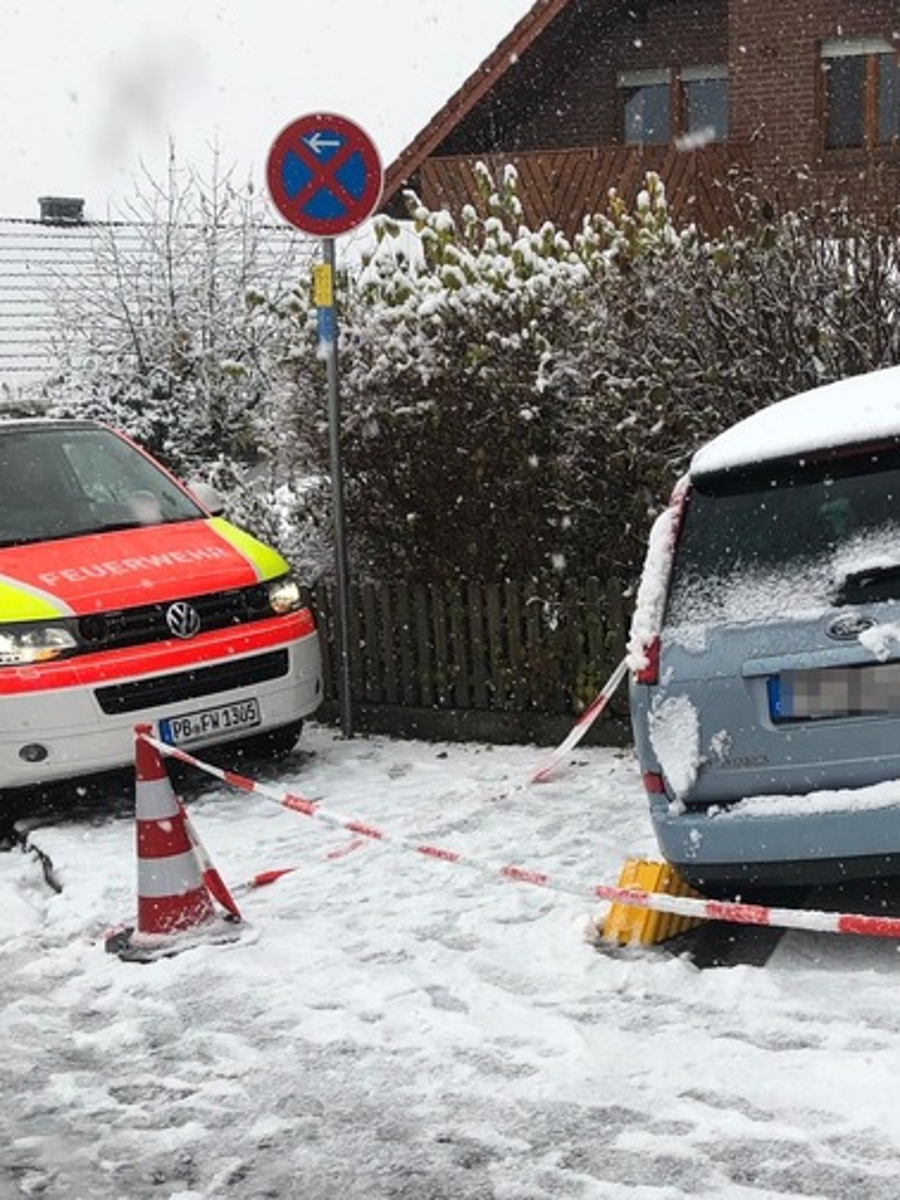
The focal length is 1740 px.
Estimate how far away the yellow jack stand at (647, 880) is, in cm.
597.7
